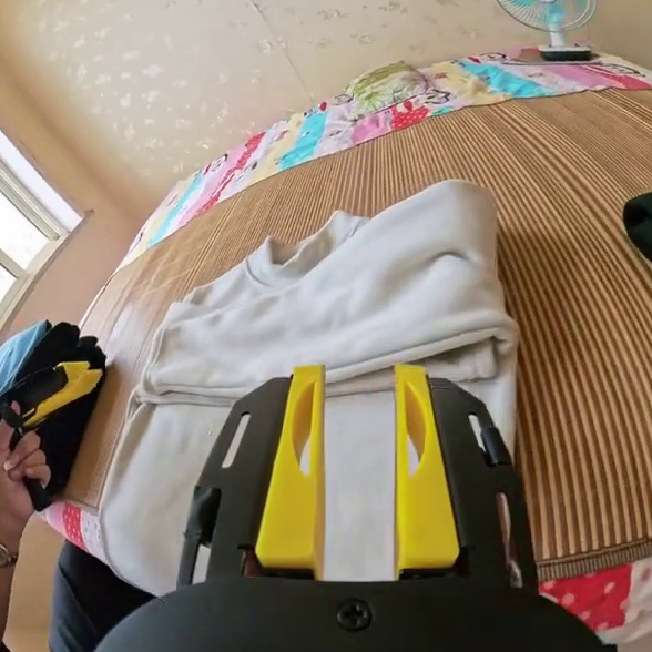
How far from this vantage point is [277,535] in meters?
0.059

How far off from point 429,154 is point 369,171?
0.120 meters

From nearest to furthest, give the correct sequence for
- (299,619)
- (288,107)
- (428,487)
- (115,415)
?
(299,619) < (428,487) < (115,415) < (288,107)

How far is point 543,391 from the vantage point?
0.198 metres

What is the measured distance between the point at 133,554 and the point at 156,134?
1.914 m

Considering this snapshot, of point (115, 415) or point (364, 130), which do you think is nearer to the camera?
point (115, 415)

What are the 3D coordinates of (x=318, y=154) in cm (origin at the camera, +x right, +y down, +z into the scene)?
(-2.7, -46.8, 79.4)

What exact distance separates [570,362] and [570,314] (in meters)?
0.051

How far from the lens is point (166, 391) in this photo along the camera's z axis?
39.8 cm

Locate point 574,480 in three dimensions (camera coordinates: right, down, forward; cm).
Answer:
(16.7, 9.8, 14.8)

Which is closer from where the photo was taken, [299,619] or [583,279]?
[299,619]

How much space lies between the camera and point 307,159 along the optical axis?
802 millimetres

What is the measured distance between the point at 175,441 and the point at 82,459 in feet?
1.165

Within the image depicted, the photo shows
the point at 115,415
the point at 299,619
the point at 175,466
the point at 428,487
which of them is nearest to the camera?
the point at 299,619

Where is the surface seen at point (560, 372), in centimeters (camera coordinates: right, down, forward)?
(18.5, 3.0, 20.1)

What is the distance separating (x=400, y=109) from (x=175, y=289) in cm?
78.1

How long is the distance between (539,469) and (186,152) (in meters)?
1.969

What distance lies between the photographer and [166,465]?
0.325 meters

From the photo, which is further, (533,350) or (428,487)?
(533,350)

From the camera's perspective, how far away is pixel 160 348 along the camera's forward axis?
1.444ft

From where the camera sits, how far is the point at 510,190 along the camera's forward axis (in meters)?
0.367

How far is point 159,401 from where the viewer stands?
0.399m

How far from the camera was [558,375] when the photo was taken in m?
0.200
